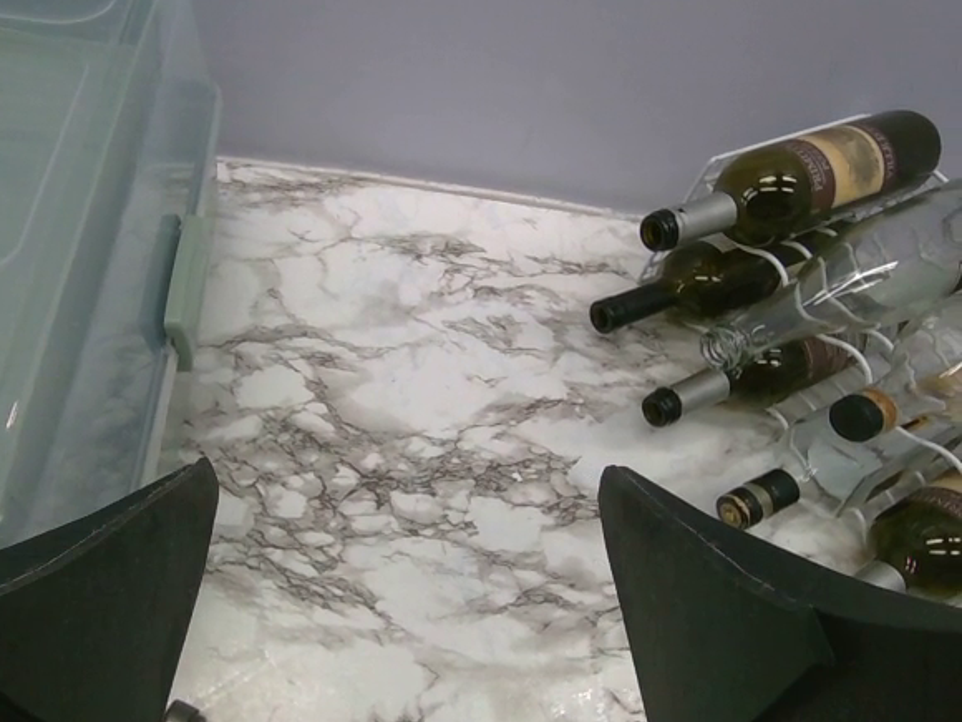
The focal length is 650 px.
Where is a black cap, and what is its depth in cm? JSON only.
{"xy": [856, 419], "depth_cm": 38.6}
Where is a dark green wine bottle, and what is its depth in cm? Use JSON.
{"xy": [709, 278], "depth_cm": 55.1}
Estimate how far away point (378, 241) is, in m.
0.606
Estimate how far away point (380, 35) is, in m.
0.540
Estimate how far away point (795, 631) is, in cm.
6.9
